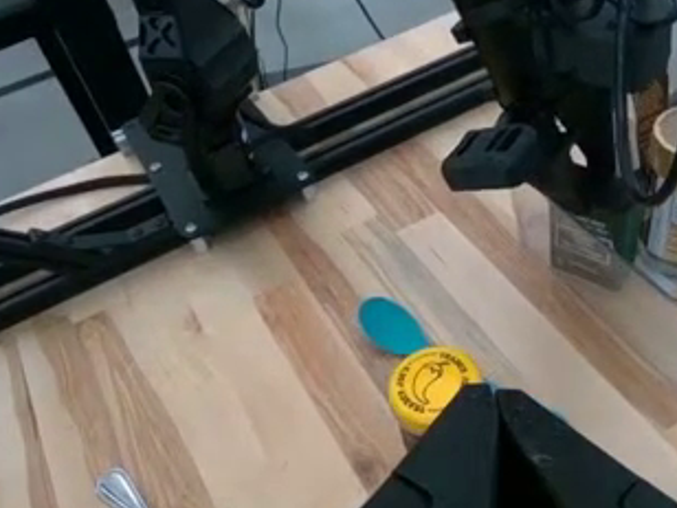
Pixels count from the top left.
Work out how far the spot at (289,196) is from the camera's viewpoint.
64.3 cm.
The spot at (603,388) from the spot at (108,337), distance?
38.2 cm.
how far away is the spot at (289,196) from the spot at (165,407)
21.4 cm.
